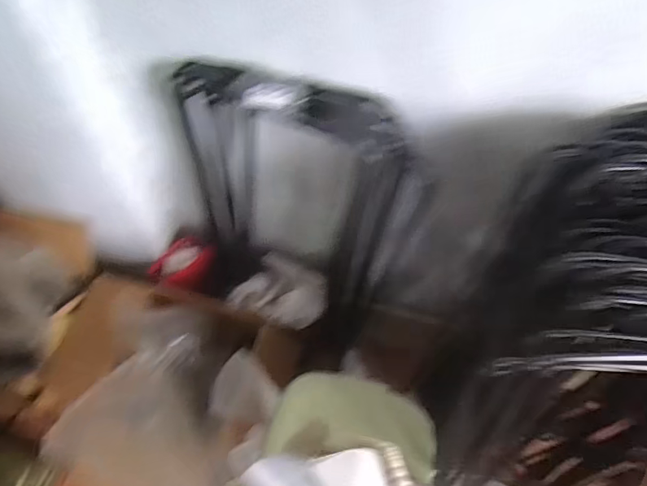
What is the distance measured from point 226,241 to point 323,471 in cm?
85.9

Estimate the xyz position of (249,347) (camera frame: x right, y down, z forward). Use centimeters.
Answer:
(-18.0, 25.4, 107.9)

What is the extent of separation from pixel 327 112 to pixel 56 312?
813 mm

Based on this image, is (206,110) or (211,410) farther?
(211,410)

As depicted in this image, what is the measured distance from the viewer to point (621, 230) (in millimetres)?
557

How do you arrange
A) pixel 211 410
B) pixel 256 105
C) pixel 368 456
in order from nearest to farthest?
1. pixel 368 456
2. pixel 256 105
3. pixel 211 410

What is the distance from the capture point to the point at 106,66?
0.736 metres

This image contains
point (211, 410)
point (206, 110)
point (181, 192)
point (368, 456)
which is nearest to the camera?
point (368, 456)

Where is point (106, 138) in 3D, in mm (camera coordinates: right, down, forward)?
(-410, -198, 837)

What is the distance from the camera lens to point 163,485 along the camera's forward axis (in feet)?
3.131

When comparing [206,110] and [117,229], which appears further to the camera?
[117,229]

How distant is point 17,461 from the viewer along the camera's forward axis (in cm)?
105.2

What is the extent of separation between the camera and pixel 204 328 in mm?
1055

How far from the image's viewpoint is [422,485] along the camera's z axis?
29.17 inches

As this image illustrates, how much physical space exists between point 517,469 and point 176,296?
0.973 metres

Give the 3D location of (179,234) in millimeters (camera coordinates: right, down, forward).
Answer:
(-387, -24, 1192)

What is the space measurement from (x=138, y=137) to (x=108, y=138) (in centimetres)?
5.9

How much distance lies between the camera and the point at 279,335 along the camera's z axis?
3.673 feet

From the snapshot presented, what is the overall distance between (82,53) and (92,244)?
1.608ft

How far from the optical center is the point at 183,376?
0.946 m

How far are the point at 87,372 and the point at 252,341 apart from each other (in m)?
0.420

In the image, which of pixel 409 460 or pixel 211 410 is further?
pixel 211 410

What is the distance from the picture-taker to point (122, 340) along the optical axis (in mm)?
1136
